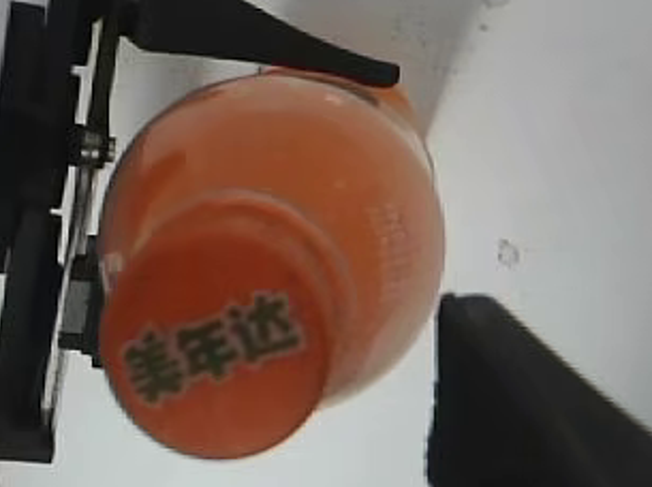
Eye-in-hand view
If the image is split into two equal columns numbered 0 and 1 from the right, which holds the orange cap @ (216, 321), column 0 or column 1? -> column 1
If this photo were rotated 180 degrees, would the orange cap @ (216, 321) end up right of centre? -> yes
